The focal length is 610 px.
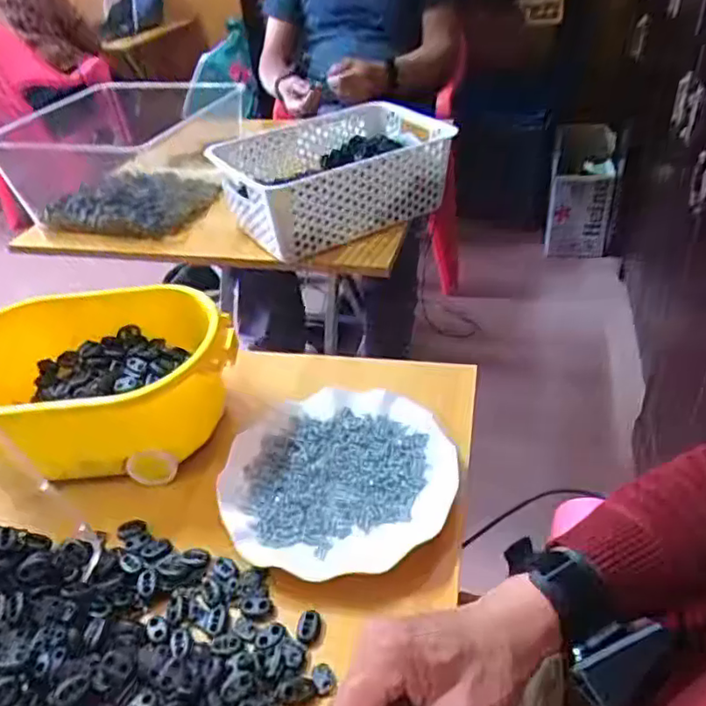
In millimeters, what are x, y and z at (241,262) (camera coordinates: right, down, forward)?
(-156, -126, 849)

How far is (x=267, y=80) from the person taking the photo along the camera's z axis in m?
1.50

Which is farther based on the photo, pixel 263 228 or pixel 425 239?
pixel 425 239

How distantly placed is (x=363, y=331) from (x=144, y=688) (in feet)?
3.72

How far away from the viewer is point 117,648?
39.4 cm

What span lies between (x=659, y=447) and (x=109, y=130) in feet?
4.94

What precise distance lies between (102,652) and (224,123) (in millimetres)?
1068

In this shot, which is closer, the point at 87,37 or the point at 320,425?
the point at 320,425

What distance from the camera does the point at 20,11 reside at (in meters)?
1.83

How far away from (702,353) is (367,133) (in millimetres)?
651

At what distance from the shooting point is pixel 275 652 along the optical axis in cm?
38.7

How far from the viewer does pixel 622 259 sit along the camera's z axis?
172.1 cm

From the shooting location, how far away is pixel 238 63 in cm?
168.3

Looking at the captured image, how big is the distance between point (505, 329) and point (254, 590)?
4.752 feet

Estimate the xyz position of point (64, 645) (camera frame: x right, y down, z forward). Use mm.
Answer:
(-183, 185, 386)

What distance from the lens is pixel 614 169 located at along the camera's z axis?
1633 mm

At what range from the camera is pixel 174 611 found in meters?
0.42

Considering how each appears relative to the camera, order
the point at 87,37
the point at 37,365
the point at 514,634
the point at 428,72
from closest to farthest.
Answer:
the point at 514,634 < the point at 37,365 < the point at 428,72 < the point at 87,37

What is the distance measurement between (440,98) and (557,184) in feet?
1.41

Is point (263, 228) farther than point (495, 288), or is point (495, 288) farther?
point (495, 288)

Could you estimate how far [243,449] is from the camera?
1.664ft

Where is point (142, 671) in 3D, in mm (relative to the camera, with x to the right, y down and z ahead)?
(-133, 202, 386)

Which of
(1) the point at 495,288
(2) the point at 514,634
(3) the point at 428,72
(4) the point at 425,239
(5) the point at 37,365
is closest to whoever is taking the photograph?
(2) the point at 514,634
